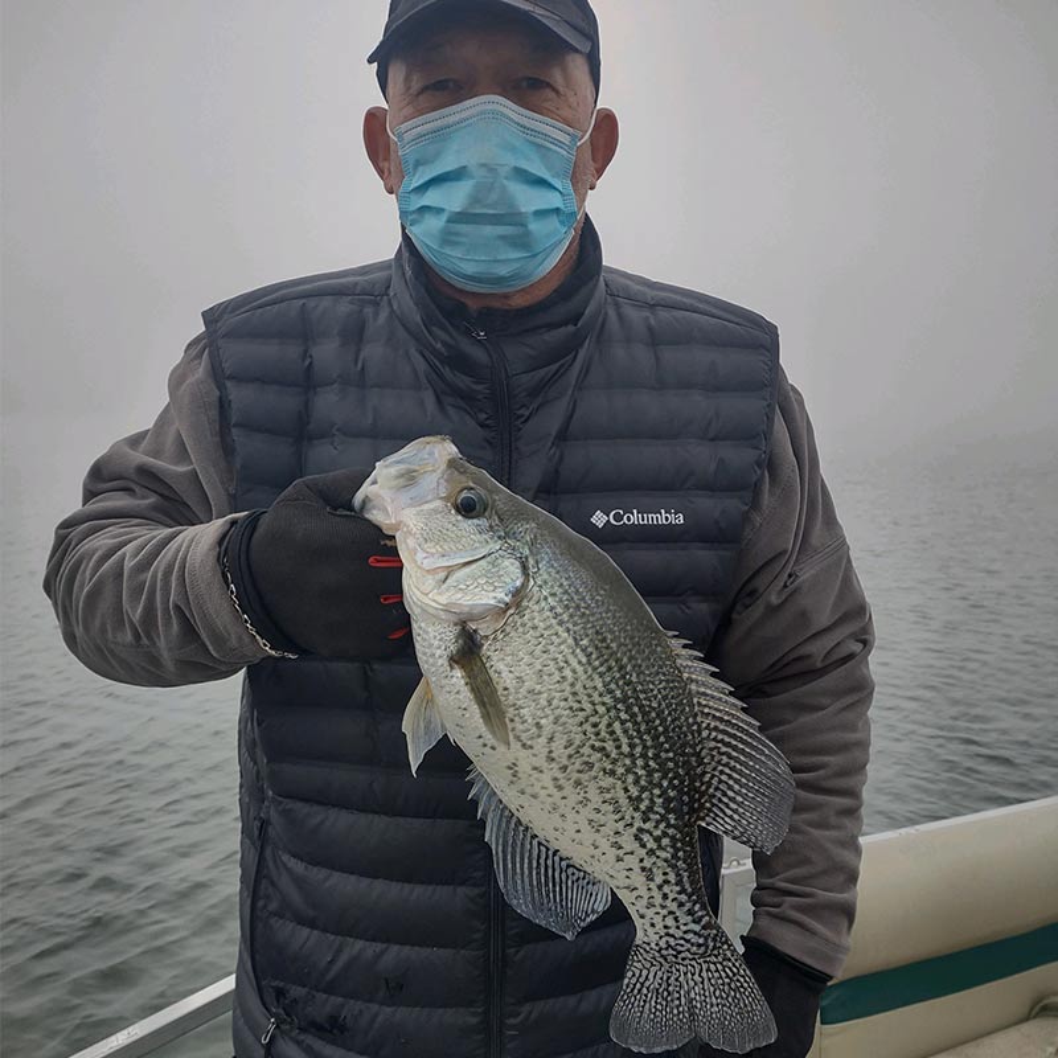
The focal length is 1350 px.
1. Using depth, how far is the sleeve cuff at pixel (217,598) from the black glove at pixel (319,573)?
Around 68 mm.
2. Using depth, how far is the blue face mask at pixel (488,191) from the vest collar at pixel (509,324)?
Around 99 mm.
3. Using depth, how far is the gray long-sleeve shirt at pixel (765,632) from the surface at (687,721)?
Around 170 mm.
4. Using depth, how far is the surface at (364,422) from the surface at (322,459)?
Around 41 mm.
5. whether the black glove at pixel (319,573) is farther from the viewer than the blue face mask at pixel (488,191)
No.
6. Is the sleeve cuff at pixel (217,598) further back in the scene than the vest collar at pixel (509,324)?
No.
